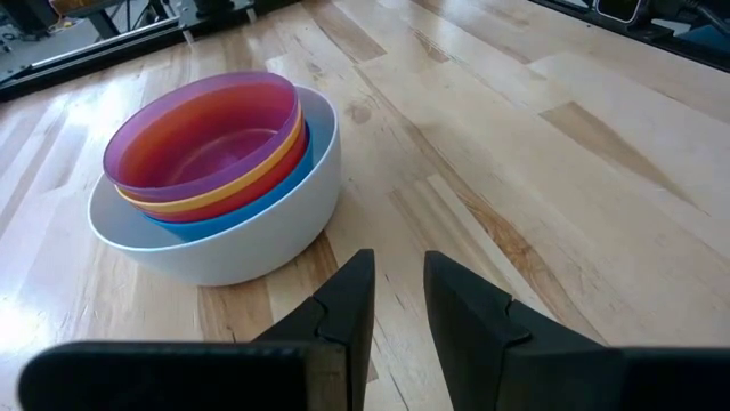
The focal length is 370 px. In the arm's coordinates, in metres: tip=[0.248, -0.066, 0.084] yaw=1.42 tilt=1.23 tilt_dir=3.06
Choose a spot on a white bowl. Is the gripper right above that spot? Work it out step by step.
White bowl: pixel (262, 228)
Where the gripper would land: (431, 397)
Offset right in the image ≈ -0.073 m
Offset up in the image ≈ 0.069 m
Image right, in the arm's axes = (cos(yaw), sin(yaw)) = (cos(1.42), sin(1.42)) = (0.150, 0.989)
Image up, in the arm's axes = (-sin(yaw), cos(yaw)) = (-0.989, 0.150)
Move = offset right × image right + offset up × image up = -0.073 × (0.150, 0.989) + 0.069 × (-0.989, 0.150) = (-0.079, -0.062) m
New position = tip + move = (0.248, -0.066) + (-0.079, -0.062) = (0.169, -0.128) m
Distance to move = √((-0.079)² + (-0.062)²) = 0.100 m
Lined up (within 0.02 m)? 0.100 ≥ 0.02, so no
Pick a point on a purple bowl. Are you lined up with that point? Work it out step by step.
Purple bowl: pixel (201, 136)
Where the gripper would land: (431, 397)
Offset right in the image ≈ -0.139 m
Offset up in the image ≈ 0.170 m
Image right, in the arm's axes = (cos(yaw), sin(yaw)) = (cos(1.42), sin(1.42)) = (0.150, 0.989)
Image up, in the arm's axes = (-sin(yaw), cos(yaw)) = (-0.989, 0.150)
Move = offset right × image right + offset up × image up = -0.139 × (0.150, 0.989) + 0.170 × (-0.989, 0.150) = (-0.189, -0.112) m
New position = tip + move = (0.248, -0.066) + (-0.189, -0.112) = (0.059, -0.178) m
Distance to move = √((-0.189)² + (-0.112)²) = 0.220 m
Lined up (within 0.02 m)? 0.220 ≥ 0.02, so no
